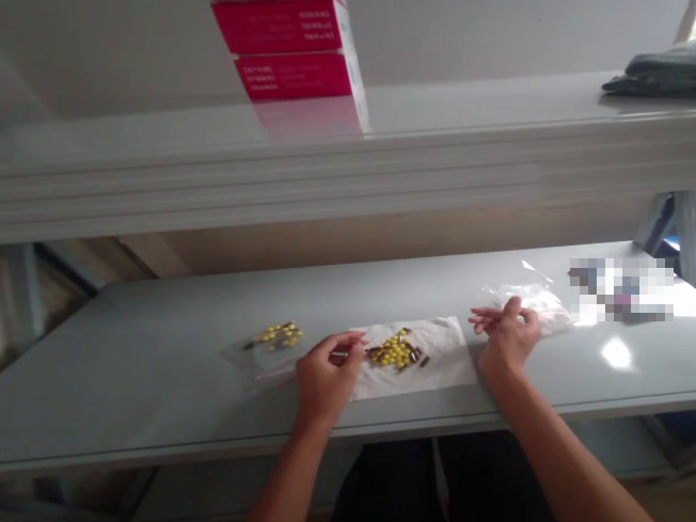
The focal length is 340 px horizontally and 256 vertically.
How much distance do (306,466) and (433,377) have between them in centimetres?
17.7

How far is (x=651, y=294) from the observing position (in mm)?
475

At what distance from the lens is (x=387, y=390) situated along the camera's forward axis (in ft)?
1.523

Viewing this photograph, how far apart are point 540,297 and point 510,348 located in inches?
7.18

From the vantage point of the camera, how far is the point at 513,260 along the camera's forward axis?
605 millimetres

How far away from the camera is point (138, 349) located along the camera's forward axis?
656mm

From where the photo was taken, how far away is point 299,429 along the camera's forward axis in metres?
0.412

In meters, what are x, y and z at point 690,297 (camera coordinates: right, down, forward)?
(0.556, 0.085, 0.457)

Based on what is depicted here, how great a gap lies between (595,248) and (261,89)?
673mm

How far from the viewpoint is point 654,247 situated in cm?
58.7

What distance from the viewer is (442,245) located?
93.3 centimetres

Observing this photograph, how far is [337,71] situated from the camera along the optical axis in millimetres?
325

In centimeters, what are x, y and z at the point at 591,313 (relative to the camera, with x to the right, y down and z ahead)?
(38.3, 11.4, 48.0)

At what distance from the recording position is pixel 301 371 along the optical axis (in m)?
0.457

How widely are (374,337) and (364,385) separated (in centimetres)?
9.0

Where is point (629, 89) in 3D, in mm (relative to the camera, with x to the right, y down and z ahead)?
(169, -140, 161)
